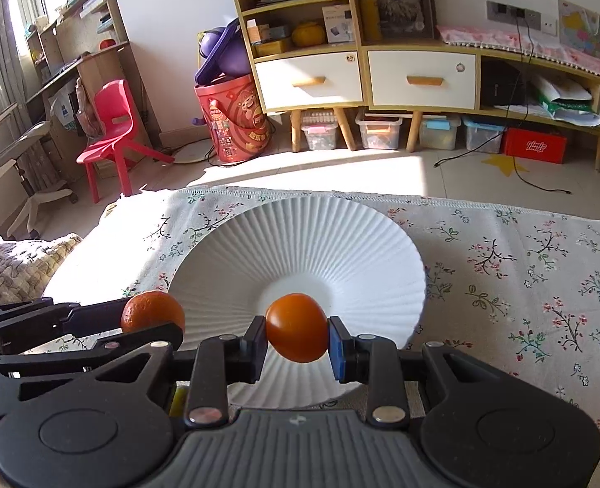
Prompt: What depth does the camera see the point at (372, 245) at in centimetres? Tell me briefly.
Response: Relative to the camera, the point at (372, 245) sits at a depth of 26.6 cm.

Prompt: What depth does the camera see the point at (285, 205) at in centimetres? Tell me briefly.
Response: Relative to the camera, the point at (285, 205) sits at a depth of 31.4 cm.

Prompt: What depth does the camera see the point at (464, 307) at in centimetres? Tell me briefly.
Response: Relative to the camera, the point at (464, 307) sits at a depth of 23.7 cm.

Prompt: What depth does the camera see the point at (257, 110) at in centimetres? Tell me briefly.
Response: Relative to the camera, the point at (257, 110) sits at a depth of 117.7 cm.

Prompt: What depth does the camera see the point at (371, 314) at in centimetres? Tell me briefly.
Response: Relative to the camera, the point at (371, 314) sits at a depth of 22.4 cm.

Prompt: What depth does the camera see the point at (372, 10) at in centimetres? Tell me briefly.
Response: Relative to the camera, the point at (372, 10) sits at a depth of 84.2 cm.

Prompt: the depth at the point at (91, 46) in centimetres? Tell me briefly.
Response: Looking through the camera, the point at (91, 46) is about 128.2 cm away.

